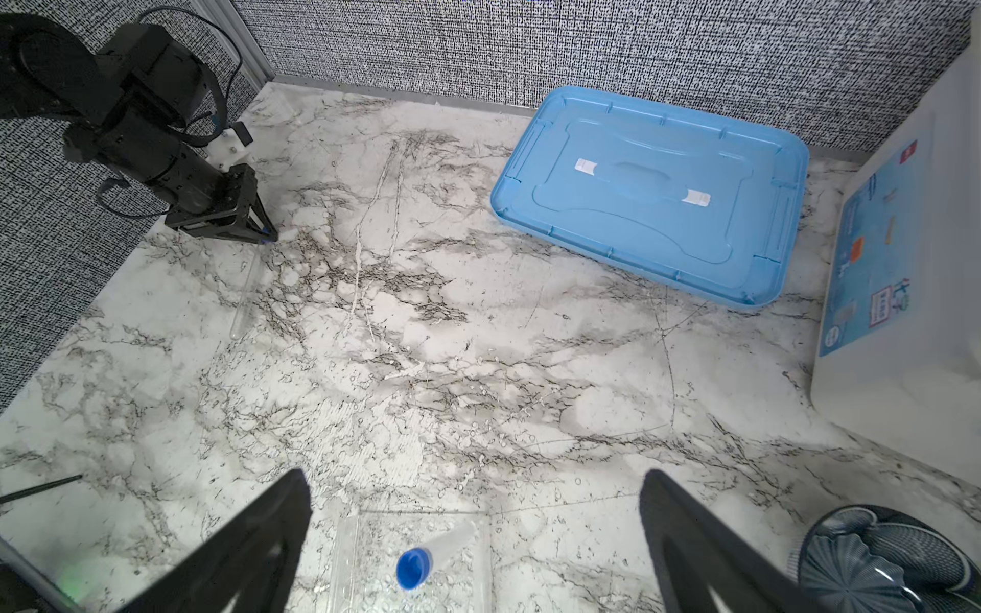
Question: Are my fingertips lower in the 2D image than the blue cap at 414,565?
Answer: No.

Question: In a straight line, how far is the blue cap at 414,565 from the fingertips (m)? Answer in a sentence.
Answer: The Euclidean distance from the gripper fingertips to the blue cap at 414,565 is 0.119 metres.

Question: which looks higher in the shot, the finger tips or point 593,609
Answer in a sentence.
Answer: The finger tips are higher in the shot.

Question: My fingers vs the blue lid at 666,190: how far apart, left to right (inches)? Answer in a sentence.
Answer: Measured left/right from the fingertips, the blue lid at 666,190 sits 9.5 inches right.

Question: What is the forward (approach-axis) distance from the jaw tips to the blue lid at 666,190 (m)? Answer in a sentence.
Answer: Along the tool axis, the blue lid at 666,190 sits beyond the tool tip by 0.372 metres.

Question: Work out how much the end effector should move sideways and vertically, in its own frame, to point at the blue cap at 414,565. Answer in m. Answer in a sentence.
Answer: The alignment correction needed for the blue cap at 414,565 in gripper coordinates is 0.030 metres left and 0.109 metres down.

